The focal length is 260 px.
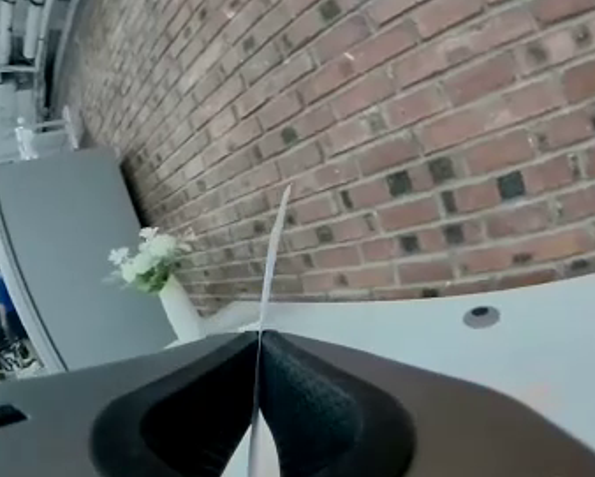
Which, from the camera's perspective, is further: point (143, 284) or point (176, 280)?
point (176, 280)

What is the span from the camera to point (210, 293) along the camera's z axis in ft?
3.276

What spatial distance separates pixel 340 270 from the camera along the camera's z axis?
625 millimetres

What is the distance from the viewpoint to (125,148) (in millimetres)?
1013

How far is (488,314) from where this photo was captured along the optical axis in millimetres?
392

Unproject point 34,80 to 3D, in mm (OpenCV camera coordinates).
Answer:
(-1975, -1157, 1205)

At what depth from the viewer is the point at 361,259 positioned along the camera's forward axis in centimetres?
58.4

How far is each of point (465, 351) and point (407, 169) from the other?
31.0cm

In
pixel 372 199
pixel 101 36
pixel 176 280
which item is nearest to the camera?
pixel 372 199

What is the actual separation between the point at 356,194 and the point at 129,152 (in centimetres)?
103.0

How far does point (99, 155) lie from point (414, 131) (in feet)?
3.765

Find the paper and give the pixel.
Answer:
[271,256]

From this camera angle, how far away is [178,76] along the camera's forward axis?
671 millimetres

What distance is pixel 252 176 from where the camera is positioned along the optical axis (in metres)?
0.664

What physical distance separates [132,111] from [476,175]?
115.8 cm

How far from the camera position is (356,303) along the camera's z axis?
2.020 feet

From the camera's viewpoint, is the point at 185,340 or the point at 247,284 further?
the point at 247,284

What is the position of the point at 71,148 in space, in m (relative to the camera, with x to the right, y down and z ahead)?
(-1.409, -0.534, 1.245)
